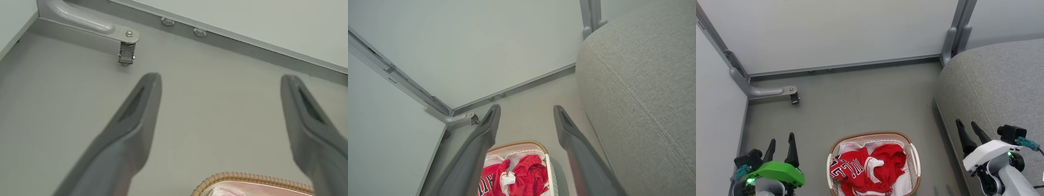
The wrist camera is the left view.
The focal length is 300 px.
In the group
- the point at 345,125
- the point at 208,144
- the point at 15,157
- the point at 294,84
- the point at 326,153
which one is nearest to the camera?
the point at 326,153

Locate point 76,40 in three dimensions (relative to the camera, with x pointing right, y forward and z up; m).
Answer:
(-0.222, 0.710, 0.134)

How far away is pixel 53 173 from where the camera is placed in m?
0.526

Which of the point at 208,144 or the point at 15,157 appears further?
the point at 208,144

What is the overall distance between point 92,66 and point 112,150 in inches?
24.52

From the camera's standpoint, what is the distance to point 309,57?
75.1 centimetres

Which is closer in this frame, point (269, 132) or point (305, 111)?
point (305, 111)

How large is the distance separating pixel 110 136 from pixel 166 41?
0.708 m

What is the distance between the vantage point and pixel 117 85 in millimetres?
657

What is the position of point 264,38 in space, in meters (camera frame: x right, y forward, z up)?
(0.232, 0.727, 0.152)

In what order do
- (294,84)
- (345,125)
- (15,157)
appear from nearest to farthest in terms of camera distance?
(294,84)
(15,157)
(345,125)

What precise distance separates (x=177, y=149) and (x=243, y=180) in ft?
0.624

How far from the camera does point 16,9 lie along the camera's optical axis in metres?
0.541

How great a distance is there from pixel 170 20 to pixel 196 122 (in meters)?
0.309

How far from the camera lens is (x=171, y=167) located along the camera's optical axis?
57.3 centimetres

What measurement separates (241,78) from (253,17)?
0.514 ft

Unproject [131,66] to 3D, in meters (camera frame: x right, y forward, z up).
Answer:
(-0.094, 0.697, 0.074)

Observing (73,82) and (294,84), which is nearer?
(294,84)

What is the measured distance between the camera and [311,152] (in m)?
0.079

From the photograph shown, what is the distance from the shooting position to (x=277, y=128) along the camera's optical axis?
2.221ft

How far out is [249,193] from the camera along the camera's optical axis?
0.449 meters

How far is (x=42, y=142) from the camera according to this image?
1.817 feet

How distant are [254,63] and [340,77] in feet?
0.945
